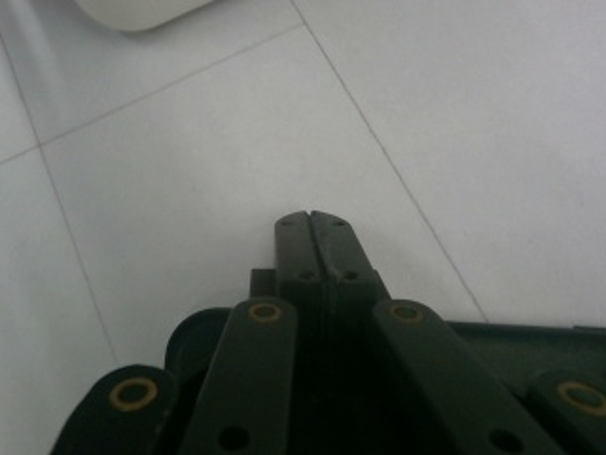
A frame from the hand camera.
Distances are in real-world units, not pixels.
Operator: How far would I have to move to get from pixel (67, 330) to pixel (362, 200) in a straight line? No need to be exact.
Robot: 9 cm.
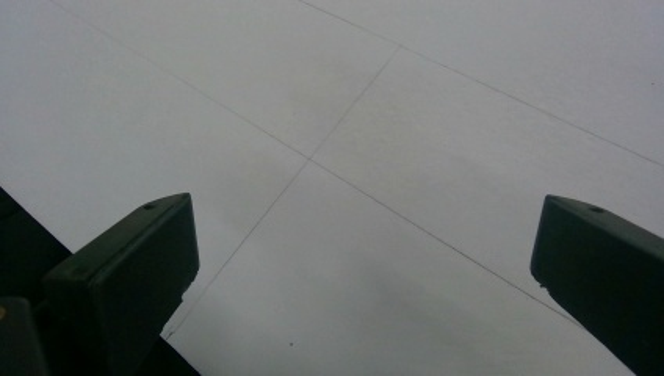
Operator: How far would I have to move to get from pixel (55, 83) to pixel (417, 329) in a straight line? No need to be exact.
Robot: 26 cm.
